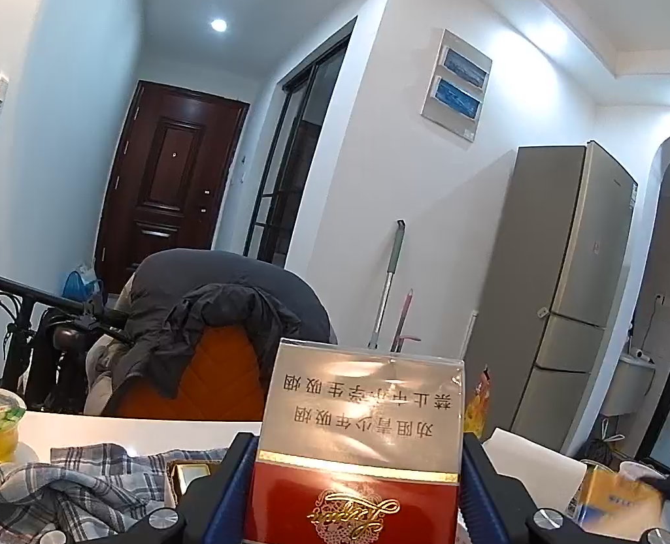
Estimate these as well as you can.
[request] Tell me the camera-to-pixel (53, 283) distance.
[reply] 2.08 meters.
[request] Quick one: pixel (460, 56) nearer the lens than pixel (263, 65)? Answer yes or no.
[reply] Yes.
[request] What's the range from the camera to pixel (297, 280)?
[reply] 0.85 meters.
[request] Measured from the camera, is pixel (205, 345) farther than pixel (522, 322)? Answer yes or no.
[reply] No.
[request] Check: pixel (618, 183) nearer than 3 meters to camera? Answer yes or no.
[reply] Yes.
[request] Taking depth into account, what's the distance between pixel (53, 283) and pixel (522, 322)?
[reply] 2.68 meters.
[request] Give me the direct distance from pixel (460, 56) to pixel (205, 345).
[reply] 1.77 meters.
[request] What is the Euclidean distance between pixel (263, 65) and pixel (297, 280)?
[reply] 3.31 meters.
